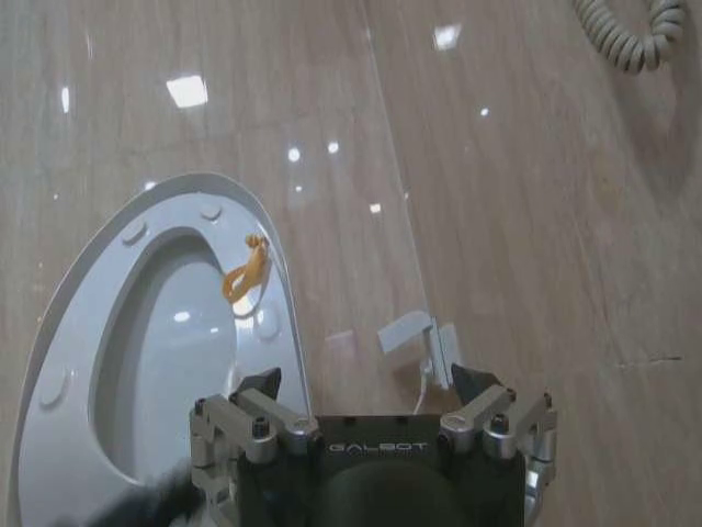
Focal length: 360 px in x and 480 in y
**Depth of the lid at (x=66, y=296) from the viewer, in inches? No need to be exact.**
22 in

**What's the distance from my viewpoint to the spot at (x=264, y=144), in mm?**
977 mm

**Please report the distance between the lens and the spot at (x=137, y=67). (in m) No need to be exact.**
1.00 m

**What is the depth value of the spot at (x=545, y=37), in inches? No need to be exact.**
14 in

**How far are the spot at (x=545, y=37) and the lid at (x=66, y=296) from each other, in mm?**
726 mm

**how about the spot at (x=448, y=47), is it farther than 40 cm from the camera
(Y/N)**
Y

